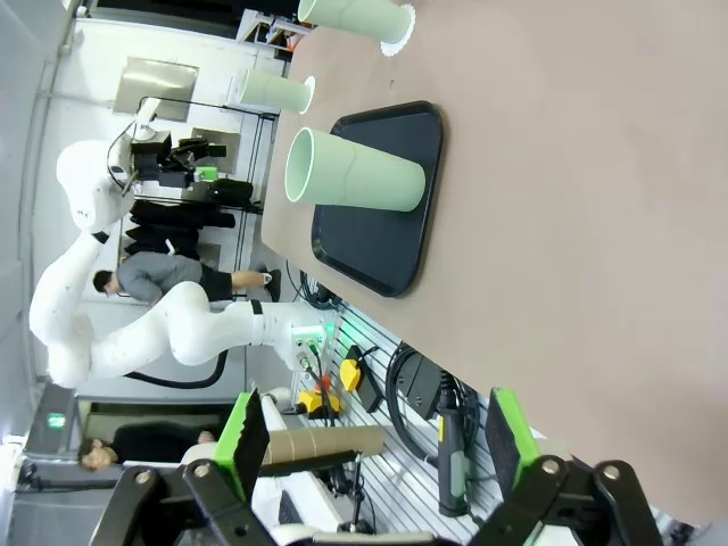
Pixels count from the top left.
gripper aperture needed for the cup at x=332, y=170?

7.2 cm

